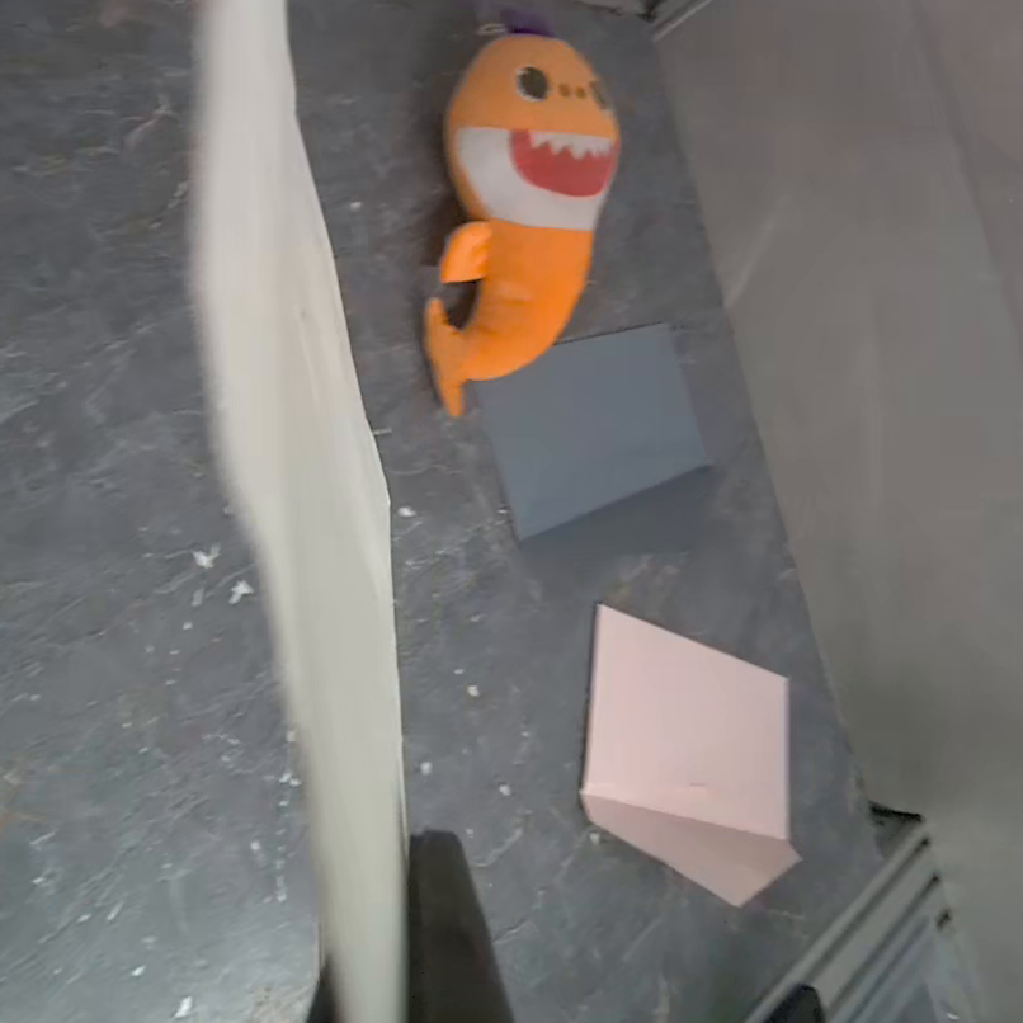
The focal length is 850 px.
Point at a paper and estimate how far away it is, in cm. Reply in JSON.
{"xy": [686, 777], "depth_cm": 58.6}
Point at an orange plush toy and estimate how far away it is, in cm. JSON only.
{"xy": [533, 137], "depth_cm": 51.1}
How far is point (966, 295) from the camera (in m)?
0.68
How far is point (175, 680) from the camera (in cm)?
39.8
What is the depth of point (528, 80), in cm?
51.5
